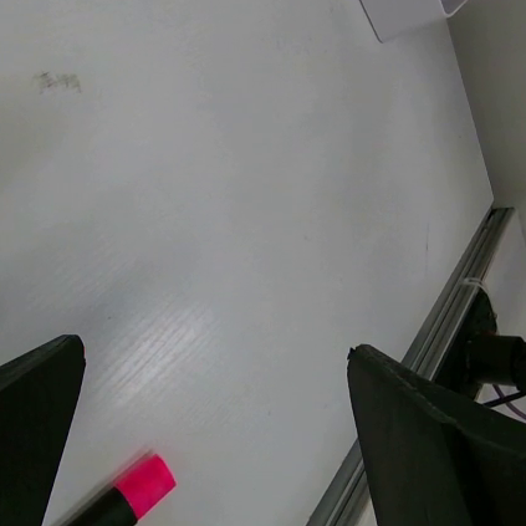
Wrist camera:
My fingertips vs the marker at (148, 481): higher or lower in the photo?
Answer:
higher
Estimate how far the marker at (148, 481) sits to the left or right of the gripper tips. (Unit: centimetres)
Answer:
4.5 cm to the left
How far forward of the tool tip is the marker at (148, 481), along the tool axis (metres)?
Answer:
approximately 0.018 m
